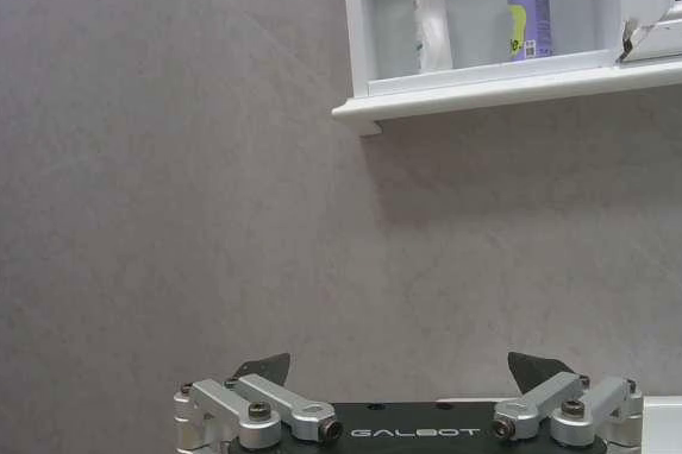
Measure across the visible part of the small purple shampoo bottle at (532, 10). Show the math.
Real size: about 4.0 cm
Edge pixels: (512, 12), (549, 10)
Size in the image = sqrt((549 - 512)^2 + (12 - 10)^2) = 37 px
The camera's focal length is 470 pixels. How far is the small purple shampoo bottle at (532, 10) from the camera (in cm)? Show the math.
Depth = focal length * real size / size in the image = 470 * 4.0 / 37 = 50.8 cm
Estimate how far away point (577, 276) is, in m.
0.592
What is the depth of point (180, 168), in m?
0.681
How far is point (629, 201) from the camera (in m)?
0.571
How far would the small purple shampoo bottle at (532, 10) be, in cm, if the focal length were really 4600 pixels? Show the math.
Depth = focal length * real size / size in the image = 4600 * 4.0 / 37 = 497.3 cm
